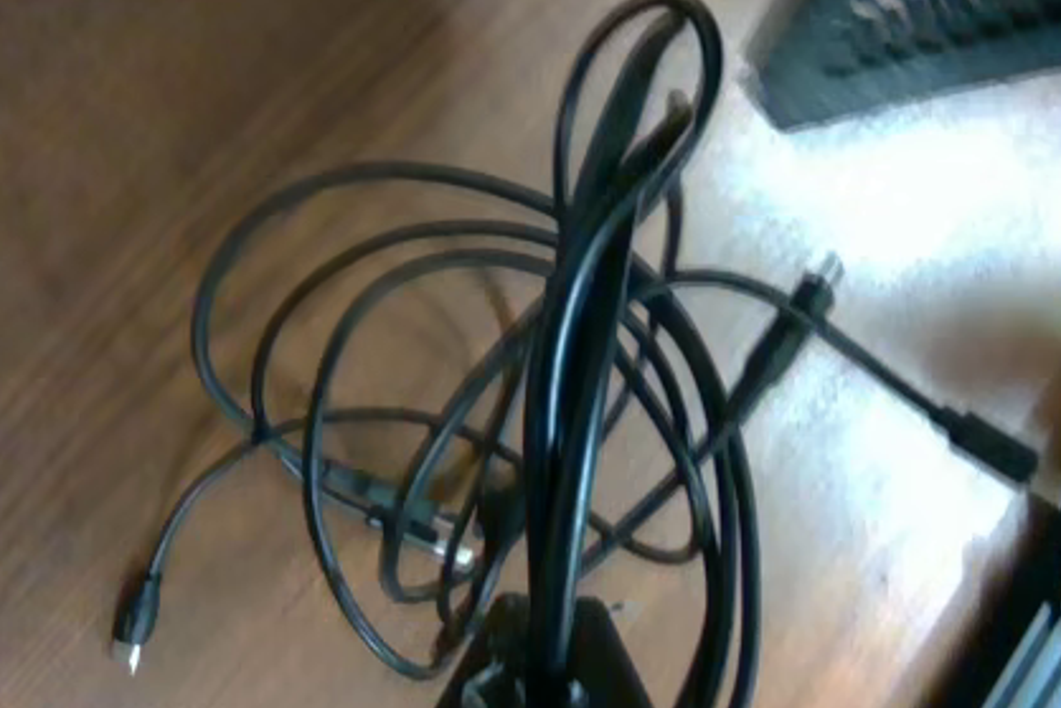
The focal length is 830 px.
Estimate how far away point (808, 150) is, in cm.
31.8
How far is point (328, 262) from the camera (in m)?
0.254
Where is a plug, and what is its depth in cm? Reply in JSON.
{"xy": [140, 610], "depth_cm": 23.7}
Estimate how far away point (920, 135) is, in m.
0.339
